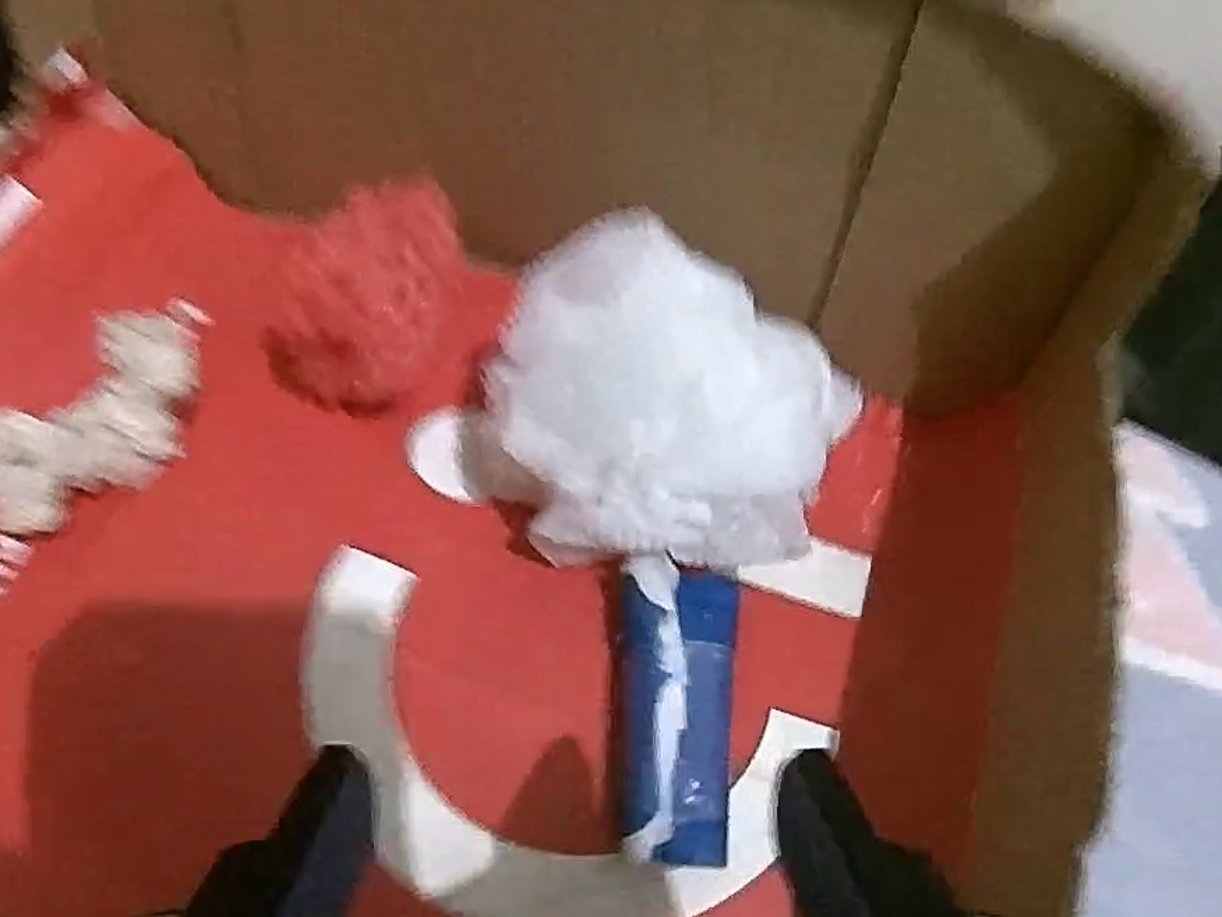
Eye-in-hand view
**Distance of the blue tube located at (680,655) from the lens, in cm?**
20.1 centimeters.

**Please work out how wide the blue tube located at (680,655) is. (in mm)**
25 millimeters.

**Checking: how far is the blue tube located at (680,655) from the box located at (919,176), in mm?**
142 millimeters.

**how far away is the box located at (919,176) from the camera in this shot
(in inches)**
8.0 inches.

